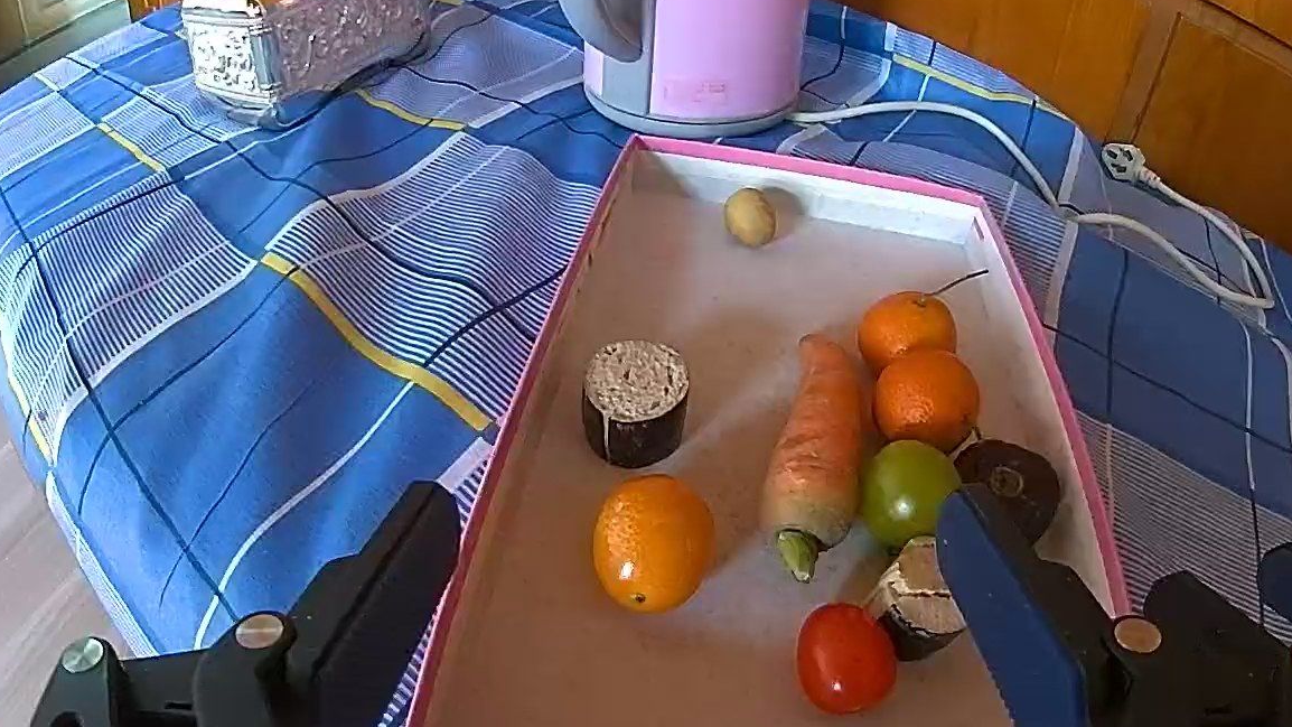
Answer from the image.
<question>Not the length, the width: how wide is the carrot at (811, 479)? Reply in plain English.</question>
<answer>Best guess: 1.0 inches.</answer>
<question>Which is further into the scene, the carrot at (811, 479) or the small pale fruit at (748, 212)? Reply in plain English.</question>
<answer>I'd go with the small pale fruit.</answer>
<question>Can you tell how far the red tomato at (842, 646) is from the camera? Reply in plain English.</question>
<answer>6.1 inches or so.</answer>
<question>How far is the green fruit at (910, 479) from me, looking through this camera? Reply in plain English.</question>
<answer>The green fruit at (910, 479) sits about 7.4 inches away.</answer>
